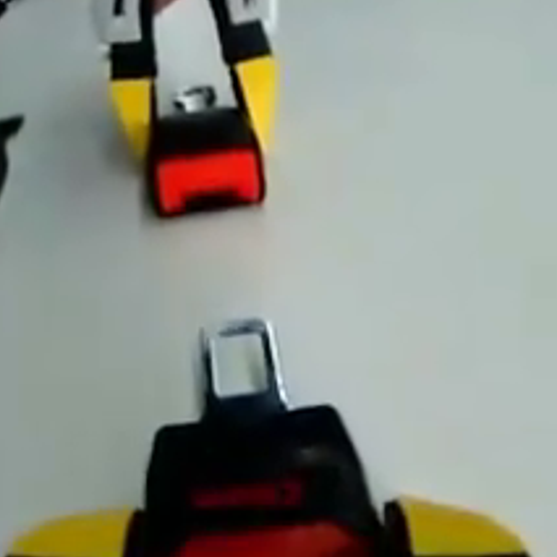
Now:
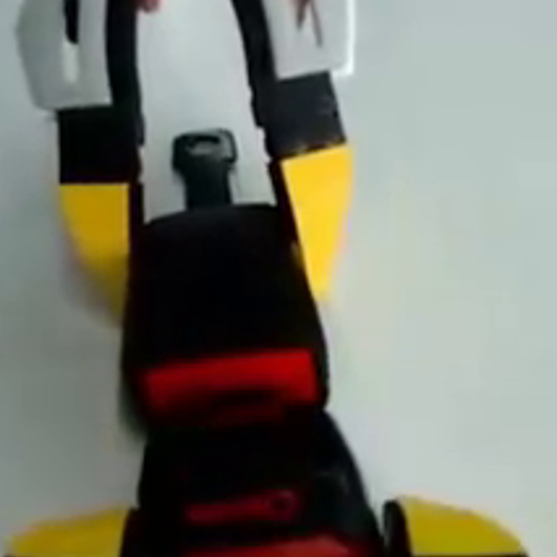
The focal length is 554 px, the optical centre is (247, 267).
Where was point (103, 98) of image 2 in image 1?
[137, 37]
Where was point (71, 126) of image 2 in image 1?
[119, 53]
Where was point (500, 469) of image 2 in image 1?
[379, 226]
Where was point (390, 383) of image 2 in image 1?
[309, 190]
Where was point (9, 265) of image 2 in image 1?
[64, 159]
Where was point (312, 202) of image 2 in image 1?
[257, 96]
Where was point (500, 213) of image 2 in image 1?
[401, 119]
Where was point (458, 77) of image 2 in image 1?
[392, 54]
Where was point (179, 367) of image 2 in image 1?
[175, 152]
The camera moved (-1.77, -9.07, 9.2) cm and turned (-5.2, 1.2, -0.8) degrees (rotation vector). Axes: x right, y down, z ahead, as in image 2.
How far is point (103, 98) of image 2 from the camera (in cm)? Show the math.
In image 1: (137, 37)
Lens distortion: too large to triangulate
Estimated depth ~ 14.5 cm
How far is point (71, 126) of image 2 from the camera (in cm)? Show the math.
In image 1: (119, 53)
Lens distortion: too large to triangulate
Estimated depth ~ 14.8 cm
